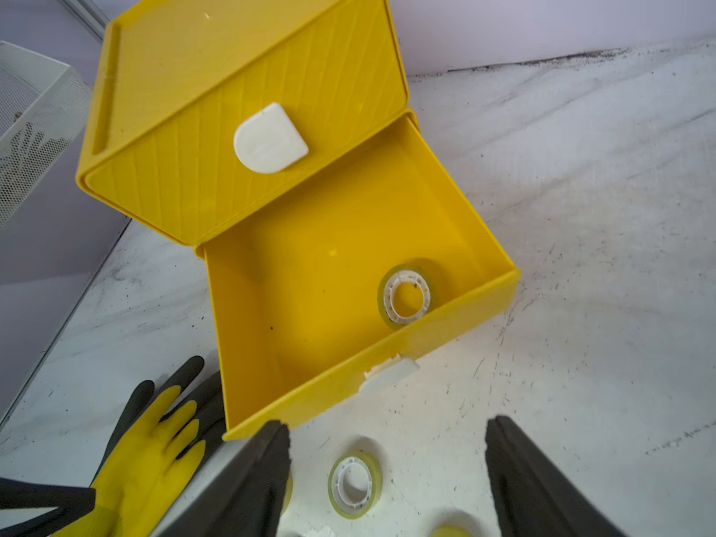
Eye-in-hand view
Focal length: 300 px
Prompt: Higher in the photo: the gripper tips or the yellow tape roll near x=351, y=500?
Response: The gripper tips.

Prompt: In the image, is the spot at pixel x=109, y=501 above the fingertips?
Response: No.

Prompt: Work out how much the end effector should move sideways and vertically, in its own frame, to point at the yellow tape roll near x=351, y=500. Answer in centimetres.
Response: 2.8 centimetres left, then 18.8 centimetres down.

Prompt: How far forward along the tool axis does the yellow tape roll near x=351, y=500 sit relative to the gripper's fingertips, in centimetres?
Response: 7.8 centimetres.

